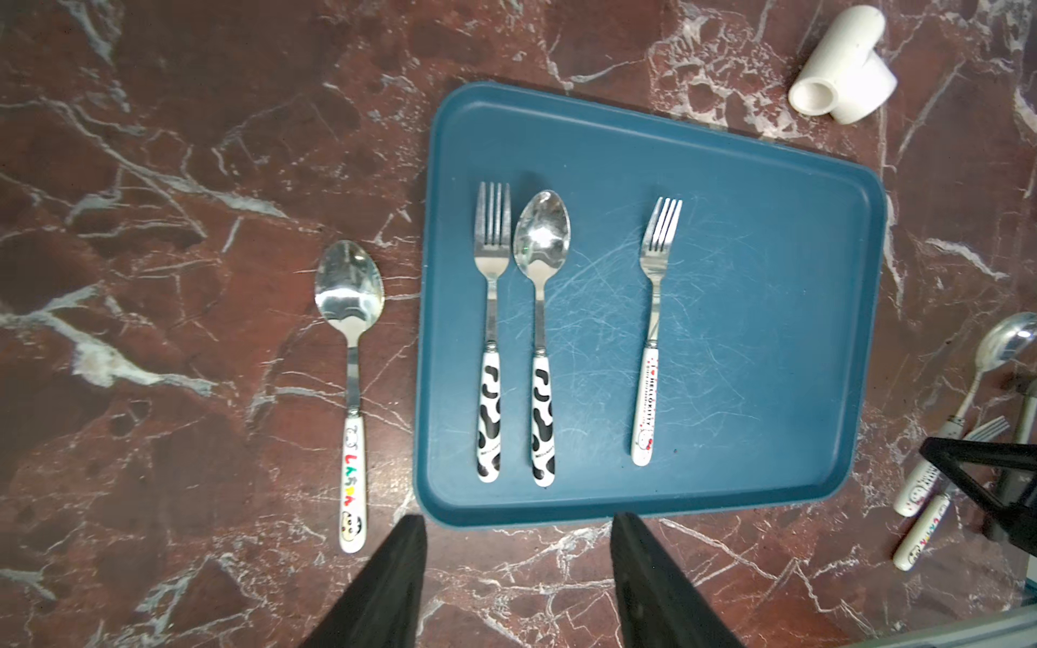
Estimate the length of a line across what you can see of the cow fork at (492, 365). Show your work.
Actual size ≈ 18.1 cm
Edge pixels: (492, 182), (492, 481)
Apparent size = 481 - 182 = 299 px
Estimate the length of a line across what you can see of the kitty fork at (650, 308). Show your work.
Actual size ≈ 17.9 cm
Edge pixels: (633, 462), (664, 197)
Apparent size = √((664 - 633)² + (462 - 197)²) = 267 px
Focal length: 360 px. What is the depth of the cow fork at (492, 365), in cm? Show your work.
Distance from the camera = focal length · actual size / apparent size = 360 · 18.1 / 299 = 21.8 cm
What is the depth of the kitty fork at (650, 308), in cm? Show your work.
Distance from the camera = focal length · actual size / apparent size = 360 · 17.9 / 267 = 24.1 cm
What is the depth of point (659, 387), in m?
0.28
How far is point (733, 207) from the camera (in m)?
0.28
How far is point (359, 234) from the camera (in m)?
0.23
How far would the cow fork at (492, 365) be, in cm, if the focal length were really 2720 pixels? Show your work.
Distance from the camera = focal length · actual size / apparent size = 2720 · 18.1 / 299 = 164.7 cm
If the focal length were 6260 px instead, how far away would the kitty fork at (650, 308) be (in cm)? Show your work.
Distance from the camera = focal length · actual size / apparent size = 6260 · 17.9 / 267 = 419.7 cm
